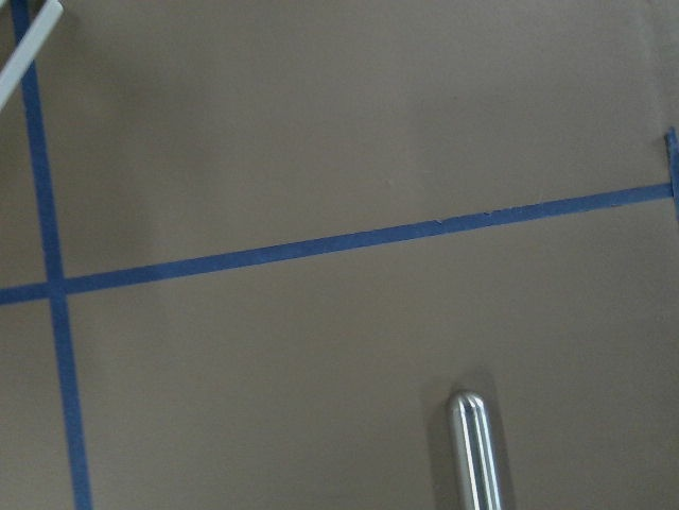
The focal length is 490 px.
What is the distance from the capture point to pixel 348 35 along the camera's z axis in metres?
0.295

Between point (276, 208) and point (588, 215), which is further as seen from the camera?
point (588, 215)

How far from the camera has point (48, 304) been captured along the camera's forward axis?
0.280 metres

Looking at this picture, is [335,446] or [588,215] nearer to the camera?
[335,446]

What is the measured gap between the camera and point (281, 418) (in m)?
0.290

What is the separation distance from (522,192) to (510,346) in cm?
9.6

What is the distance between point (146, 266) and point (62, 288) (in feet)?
0.161

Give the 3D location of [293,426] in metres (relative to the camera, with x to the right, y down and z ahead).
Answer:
(-0.027, 0.099, 0.291)

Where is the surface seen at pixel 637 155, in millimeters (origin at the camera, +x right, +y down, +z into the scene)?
(191, -66, 317)

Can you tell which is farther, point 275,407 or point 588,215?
point 588,215

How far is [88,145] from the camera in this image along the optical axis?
0.916 ft

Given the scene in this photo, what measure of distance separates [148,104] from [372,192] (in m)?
0.139

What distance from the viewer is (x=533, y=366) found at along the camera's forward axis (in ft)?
1.011

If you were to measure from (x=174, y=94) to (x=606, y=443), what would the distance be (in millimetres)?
344

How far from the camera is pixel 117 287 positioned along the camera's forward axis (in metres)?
0.283

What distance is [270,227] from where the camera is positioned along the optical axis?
29.0 cm

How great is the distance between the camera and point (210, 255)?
0.948 feet

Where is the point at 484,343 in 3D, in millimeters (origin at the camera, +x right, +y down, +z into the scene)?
(89, 53, 304)

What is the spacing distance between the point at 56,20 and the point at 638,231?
37.7 centimetres

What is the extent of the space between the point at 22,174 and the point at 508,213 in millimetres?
287

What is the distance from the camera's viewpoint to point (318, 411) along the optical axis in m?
0.292
